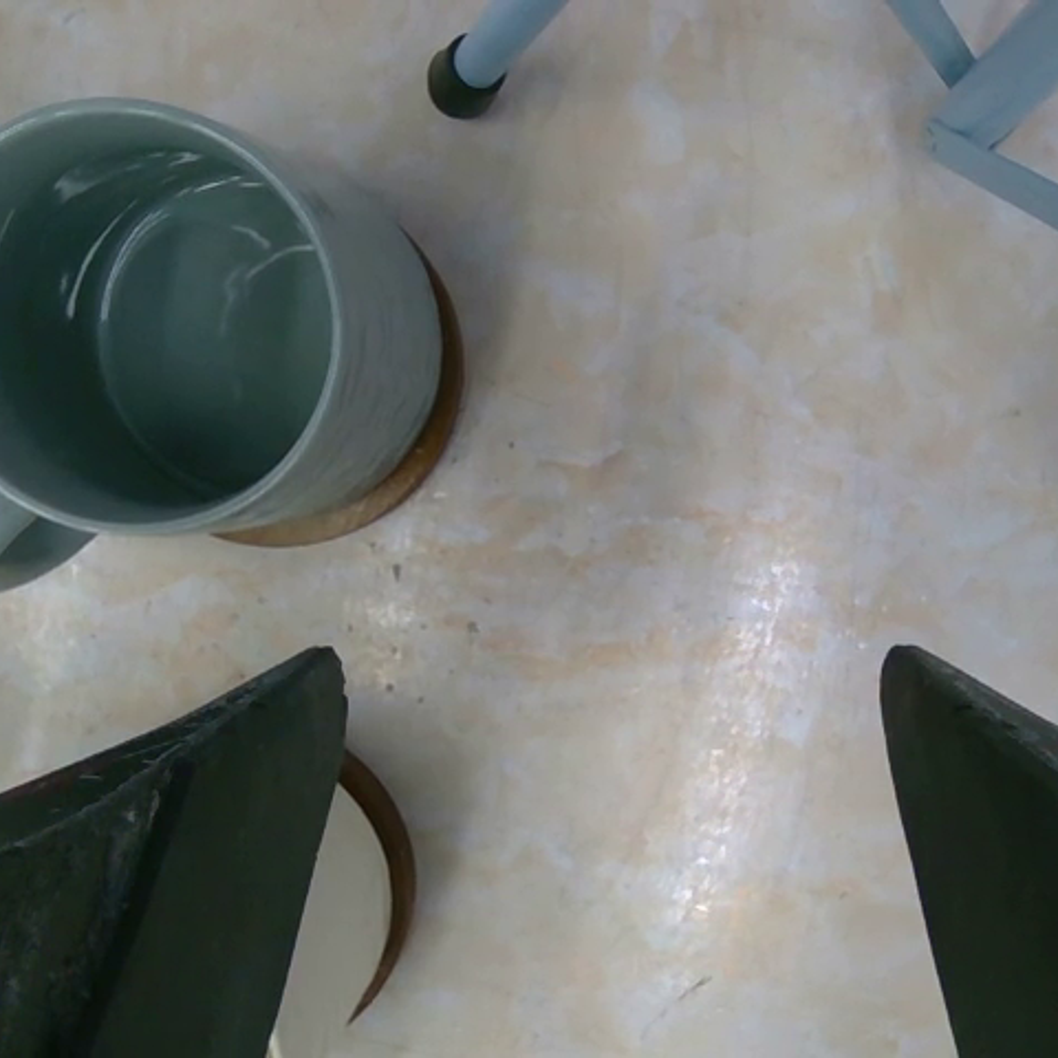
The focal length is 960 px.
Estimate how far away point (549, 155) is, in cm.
28.8
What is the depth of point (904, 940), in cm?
31.1
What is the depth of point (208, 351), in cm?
27.7
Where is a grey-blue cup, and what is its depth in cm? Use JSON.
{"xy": [173, 303], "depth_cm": 27.1}
